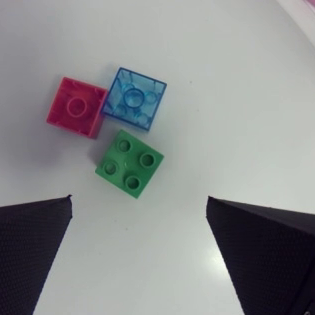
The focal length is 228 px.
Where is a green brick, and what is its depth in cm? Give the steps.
Position in the image: (130, 163)
Opposite edges: (107, 150), (151, 177)
Span in pixels = sqrt((151 - 107)**2 + (177 - 150)**2) = 52 px
Physical span ~ 3.1 cm
Depth = focal length * physical span / span in pixels = 228 * 3.1 / 52 = 13.6 cm
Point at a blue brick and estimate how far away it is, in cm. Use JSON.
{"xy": [135, 98], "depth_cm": 13.8}
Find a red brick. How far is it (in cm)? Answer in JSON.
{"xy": [76, 106], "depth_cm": 13.9}
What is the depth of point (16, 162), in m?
0.156
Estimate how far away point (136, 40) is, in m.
0.159
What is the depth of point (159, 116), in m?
0.156
